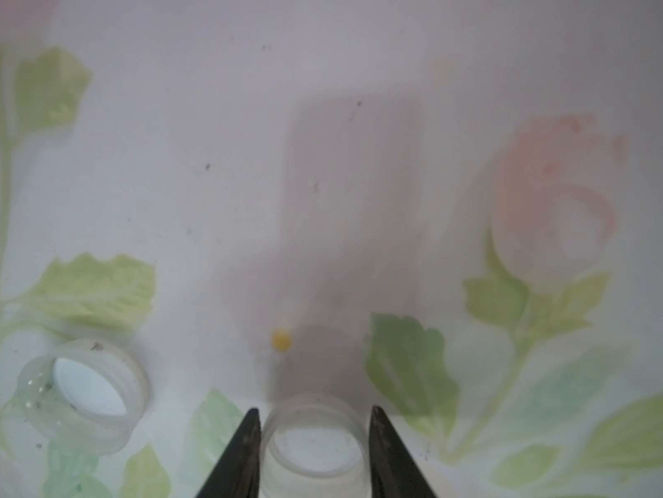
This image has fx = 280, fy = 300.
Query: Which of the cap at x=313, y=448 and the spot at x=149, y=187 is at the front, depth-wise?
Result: the spot at x=149, y=187
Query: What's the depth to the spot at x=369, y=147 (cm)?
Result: around 7.6 centimetres
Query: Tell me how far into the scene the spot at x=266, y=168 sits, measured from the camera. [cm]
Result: around 7.8 centimetres
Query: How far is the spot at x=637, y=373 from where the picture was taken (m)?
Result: around 0.091 metres
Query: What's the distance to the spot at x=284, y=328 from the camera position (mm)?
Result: around 91 millimetres
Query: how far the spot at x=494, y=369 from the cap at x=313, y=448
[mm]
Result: around 69 millimetres
